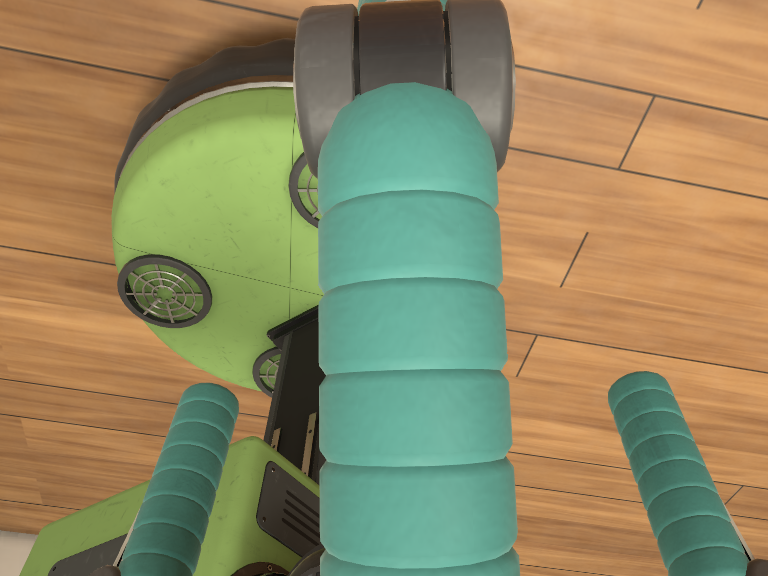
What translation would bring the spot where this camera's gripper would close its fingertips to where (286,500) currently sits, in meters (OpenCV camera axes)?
(-0.083, 0.165, 0.365)

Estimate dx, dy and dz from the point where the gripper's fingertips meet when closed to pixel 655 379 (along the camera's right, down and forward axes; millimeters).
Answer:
(53, 18, 8)

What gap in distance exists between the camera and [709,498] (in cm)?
11.8

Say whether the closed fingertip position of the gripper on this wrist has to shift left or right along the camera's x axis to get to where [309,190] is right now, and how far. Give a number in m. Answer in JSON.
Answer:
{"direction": "left", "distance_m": 0.103}

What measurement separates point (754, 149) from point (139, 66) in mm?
982

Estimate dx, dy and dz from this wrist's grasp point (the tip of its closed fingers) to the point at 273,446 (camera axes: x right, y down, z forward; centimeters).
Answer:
(-14.3, 19.4, 65.2)

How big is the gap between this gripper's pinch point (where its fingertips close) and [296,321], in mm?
838

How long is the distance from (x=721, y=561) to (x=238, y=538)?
389mm

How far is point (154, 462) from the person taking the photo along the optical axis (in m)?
1.616

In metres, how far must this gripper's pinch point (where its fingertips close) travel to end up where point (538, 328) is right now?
1.202

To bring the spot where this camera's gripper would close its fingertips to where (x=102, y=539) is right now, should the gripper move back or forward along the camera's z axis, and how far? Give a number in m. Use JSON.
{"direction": "forward", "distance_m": 0.392}

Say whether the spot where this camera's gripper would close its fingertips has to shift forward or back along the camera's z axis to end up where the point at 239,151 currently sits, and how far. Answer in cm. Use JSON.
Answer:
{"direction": "forward", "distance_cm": 65.9}

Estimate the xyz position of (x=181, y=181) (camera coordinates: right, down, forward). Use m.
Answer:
(-0.262, -0.138, 0.820)

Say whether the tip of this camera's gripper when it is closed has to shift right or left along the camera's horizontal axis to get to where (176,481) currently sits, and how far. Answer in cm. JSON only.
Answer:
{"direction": "left", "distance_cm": 4.9}

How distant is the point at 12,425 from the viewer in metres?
1.533

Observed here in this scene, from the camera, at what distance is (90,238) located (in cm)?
117.4

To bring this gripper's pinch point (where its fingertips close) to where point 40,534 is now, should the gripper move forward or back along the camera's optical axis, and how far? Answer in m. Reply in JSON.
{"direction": "forward", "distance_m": 0.458}

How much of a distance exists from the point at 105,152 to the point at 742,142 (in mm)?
1044

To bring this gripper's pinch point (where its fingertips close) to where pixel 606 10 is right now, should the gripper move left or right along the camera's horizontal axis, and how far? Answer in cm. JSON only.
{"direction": "right", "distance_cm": 30.9}

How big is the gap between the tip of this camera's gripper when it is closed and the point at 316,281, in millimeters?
792
